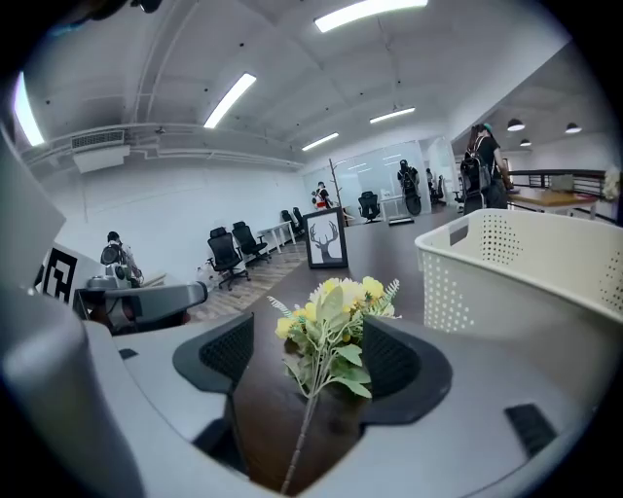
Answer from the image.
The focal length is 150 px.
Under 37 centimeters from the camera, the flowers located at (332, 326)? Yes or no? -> yes
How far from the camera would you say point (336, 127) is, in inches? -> 163.7 inches
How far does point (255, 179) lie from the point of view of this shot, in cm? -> 413.7 centimeters
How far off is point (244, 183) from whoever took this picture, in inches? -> 151.0 inches
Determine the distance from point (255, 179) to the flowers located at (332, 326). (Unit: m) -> 4.778 meters
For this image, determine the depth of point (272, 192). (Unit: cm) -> 460.7 centimeters
